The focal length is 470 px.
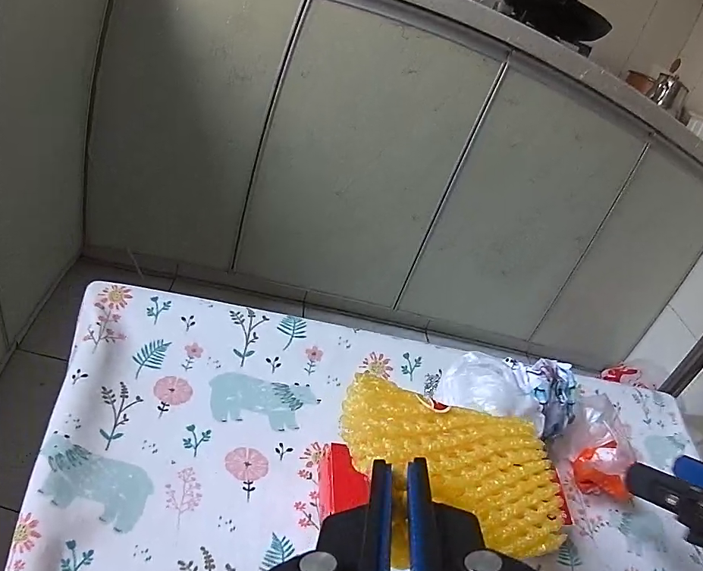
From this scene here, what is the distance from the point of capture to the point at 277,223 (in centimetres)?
101.4

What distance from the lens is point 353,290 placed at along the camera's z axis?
3.680 feet

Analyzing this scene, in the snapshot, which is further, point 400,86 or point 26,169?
point 400,86

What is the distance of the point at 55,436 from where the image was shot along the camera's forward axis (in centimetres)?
19.1

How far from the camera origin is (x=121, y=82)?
31.65 inches

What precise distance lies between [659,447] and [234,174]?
882 mm

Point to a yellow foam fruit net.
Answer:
(466, 471)

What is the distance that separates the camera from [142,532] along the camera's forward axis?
0.576 ft

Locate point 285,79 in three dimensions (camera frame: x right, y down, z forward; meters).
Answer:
(-0.133, -0.400, 0.837)

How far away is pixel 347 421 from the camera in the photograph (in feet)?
0.487

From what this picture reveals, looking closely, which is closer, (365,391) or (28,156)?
(365,391)

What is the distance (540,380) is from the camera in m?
0.269

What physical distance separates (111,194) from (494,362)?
38.11 inches

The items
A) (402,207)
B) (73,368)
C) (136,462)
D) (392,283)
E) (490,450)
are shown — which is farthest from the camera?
(392,283)

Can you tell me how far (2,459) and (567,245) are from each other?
4.135 ft

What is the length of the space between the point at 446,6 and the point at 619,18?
93.3 cm

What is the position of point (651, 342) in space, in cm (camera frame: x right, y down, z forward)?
(89.8, 14.4, 119.0)

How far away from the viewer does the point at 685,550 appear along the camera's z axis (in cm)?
24.7
